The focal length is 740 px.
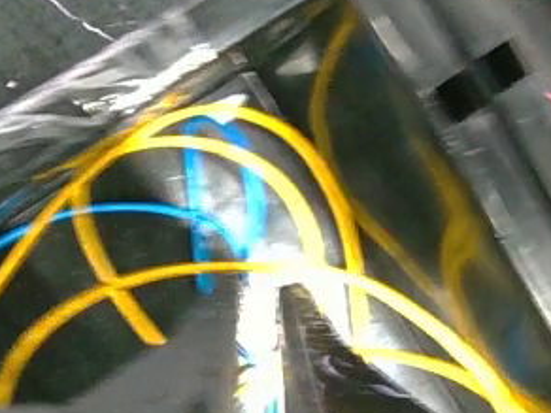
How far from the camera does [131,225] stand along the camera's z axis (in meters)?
0.177

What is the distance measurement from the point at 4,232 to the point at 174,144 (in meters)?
0.044

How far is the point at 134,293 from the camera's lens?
17.9 centimetres

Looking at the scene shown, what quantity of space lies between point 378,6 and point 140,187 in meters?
0.085

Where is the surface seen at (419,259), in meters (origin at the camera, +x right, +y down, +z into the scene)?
(0.031, 0.011, 0.160)

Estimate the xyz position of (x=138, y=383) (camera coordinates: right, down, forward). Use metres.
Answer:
(-0.017, 0.022, 0.091)

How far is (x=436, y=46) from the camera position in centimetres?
11.3

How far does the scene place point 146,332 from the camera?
0.595 feet

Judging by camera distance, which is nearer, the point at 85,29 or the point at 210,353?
the point at 210,353

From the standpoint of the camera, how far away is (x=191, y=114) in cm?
16.9

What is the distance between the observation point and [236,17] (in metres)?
0.108

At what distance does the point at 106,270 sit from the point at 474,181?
0.314 feet

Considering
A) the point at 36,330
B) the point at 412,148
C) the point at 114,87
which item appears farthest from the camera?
the point at 36,330

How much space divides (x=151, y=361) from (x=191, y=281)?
0.269 ft

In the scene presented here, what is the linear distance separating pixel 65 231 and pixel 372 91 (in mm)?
85

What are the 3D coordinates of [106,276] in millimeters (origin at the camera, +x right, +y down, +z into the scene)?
(-41, 17, 177)

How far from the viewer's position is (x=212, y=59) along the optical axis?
110mm

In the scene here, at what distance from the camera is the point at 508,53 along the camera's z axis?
11.4 centimetres

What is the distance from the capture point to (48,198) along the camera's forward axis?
0.560 ft

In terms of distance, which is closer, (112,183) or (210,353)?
(210,353)

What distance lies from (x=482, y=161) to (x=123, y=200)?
9.1 centimetres

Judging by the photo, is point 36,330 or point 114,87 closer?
point 114,87

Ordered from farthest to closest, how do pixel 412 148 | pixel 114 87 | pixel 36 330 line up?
pixel 36 330, pixel 412 148, pixel 114 87
